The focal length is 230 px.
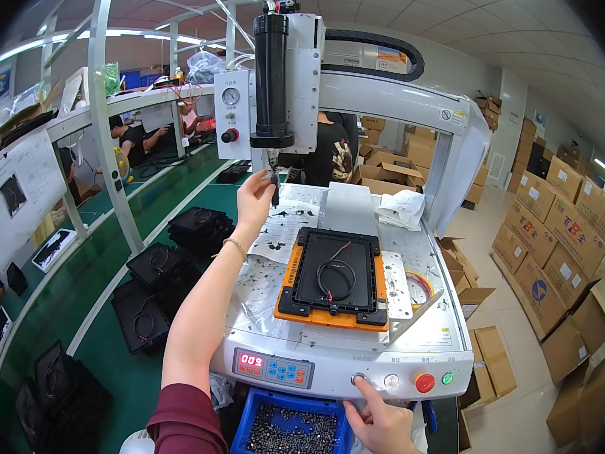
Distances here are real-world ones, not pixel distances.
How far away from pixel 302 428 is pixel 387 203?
58.3cm

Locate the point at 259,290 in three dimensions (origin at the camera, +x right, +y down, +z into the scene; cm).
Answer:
(-7.2, 10.6, 37.4)

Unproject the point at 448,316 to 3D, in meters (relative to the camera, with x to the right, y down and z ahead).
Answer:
(0.262, 0.155, 0.331)

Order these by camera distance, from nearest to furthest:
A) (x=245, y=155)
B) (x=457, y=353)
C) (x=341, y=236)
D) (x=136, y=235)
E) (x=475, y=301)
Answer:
1. (x=457, y=353)
2. (x=341, y=236)
3. (x=245, y=155)
4. (x=136, y=235)
5. (x=475, y=301)

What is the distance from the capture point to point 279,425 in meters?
0.293

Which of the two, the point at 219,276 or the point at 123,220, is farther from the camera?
the point at 123,220

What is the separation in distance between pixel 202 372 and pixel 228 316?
0.105 meters

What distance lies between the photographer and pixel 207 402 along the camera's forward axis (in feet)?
0.649

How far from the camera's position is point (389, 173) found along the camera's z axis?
211.3cm

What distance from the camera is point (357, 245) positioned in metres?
0.391

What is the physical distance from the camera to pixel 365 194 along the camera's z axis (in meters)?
0.638

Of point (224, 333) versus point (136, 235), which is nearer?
point (224, 333)

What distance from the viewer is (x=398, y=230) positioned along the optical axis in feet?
1.791

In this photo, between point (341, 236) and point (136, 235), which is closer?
point (341, 236)

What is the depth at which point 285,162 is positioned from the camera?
1.288m

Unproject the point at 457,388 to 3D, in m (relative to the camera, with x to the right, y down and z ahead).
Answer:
(0.250, 0.252, 0.237)

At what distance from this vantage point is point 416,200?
24.32 inches

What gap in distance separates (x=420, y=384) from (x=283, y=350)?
205 mm

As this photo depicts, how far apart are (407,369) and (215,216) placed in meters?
0.609

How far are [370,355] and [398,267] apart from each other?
16.1 centimetres

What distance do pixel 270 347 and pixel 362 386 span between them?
14.0cm

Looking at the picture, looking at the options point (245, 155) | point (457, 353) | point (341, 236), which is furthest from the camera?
point (245, 155)

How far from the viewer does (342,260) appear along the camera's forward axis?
35.7cm
